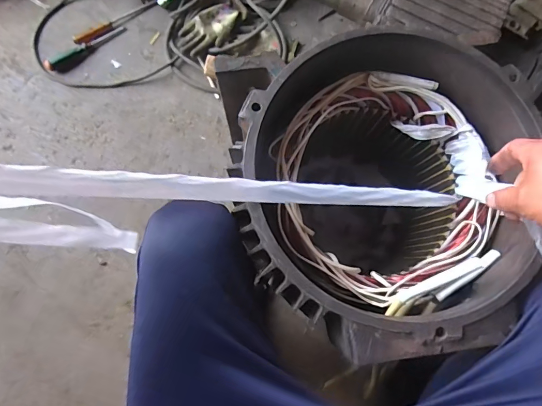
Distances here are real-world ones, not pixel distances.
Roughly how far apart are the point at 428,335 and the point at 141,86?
84.2cm

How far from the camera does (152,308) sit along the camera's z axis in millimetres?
387

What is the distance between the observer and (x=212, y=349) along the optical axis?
35.9 cm

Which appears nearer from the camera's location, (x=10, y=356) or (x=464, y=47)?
(x=464, y=47)

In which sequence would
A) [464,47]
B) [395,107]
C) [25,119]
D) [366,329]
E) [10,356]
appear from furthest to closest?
1. [25,119]
2. [10,356]
3. [395,107]
4. [464,47]
5. [366,329]

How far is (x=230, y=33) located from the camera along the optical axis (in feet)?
3.03

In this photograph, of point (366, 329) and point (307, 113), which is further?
point (307, 113)

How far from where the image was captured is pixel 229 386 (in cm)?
35.7

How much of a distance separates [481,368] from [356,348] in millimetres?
129

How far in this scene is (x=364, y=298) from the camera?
46.6 cm

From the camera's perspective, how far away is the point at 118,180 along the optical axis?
33.5 centimetres

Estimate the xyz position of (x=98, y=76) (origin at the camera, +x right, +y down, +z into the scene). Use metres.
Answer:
(-0.434, -0.318, 0.933)

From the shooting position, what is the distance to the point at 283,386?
14.51 inches

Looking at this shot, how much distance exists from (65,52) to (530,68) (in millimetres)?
1068

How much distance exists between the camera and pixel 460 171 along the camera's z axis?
0.54m

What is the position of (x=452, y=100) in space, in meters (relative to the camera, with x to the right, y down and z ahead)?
(0.246, -0.139, 0.505)

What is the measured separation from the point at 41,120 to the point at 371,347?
0.89 meters

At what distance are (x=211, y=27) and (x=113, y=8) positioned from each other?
27.8cm

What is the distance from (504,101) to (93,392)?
86.5 cm

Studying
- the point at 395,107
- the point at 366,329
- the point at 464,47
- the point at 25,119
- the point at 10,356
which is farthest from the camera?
the point at 25,119

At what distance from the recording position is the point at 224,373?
35.8 centimetres

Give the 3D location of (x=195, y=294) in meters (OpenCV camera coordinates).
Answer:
(-0.073, 0.087, 0.366)

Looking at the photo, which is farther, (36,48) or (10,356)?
(36,48)
